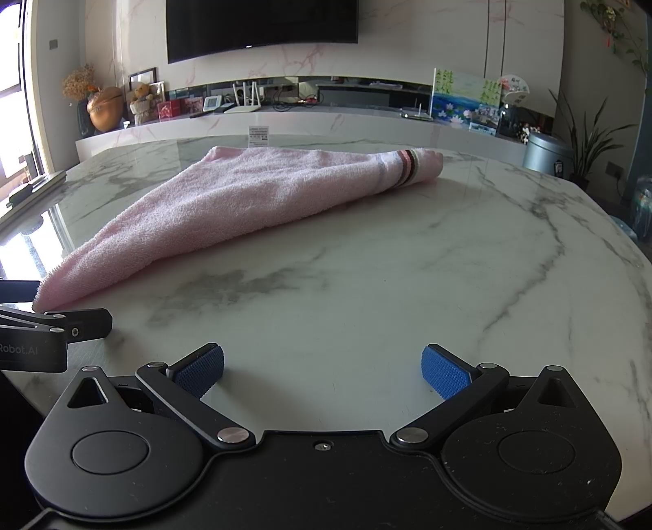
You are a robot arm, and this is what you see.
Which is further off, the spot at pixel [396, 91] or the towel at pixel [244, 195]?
the spot at pixel [396, 91]
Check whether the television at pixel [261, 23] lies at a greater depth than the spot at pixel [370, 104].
no
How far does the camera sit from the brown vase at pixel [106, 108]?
about 1.52 meters
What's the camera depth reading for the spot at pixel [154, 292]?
about 0.19 meters
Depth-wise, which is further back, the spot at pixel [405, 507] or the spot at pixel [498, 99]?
the spot at pixel [498, 99]
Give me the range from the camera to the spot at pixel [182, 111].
about 1.68 meters
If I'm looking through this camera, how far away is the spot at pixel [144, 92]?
about 1.57 meters
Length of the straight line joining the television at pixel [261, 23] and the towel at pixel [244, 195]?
about 1.62 meters
